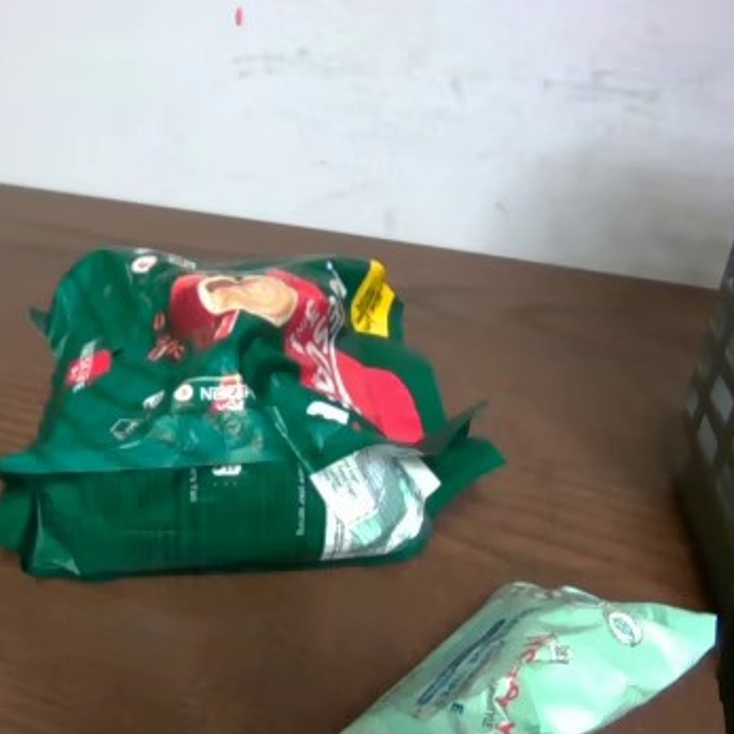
> In which lateral direction, left or right, does the pale green packet @ (557, 658) sit relative to the gripper?
I'm going with right.
> how far is the pale green packet @ (557, 658) in front of gripper along the direction its pointing
Close to 0.084 m.
> Estimate the distance between the fingertips and the green Nescafe bag @ (252, 445).
Estimated at 0.181 m.
